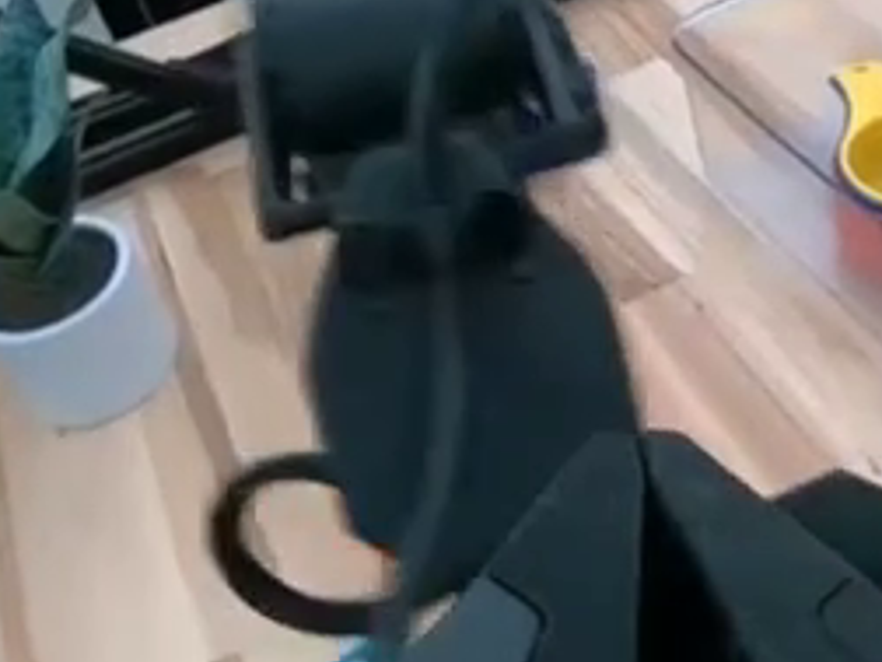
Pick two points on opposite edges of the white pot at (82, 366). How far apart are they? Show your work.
True span ≈ 8.9 cm
Opposite edges: (1, 367), (156, 286)
Span in pixels = √((156 − 1)² + (367 − 286)²) = 175 px
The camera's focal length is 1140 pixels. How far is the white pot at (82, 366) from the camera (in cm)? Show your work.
Depth = focal length × true span / span in pixels = 1140 × 8.9 / 175 = 58.0 cm
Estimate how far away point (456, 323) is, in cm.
21.5
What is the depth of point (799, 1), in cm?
79.6
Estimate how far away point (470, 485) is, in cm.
21.0
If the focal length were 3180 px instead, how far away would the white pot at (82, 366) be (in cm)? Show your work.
Depth = focal length × true span / span in pixels = 3180 × 8.9 / 175 = 161.7 cm
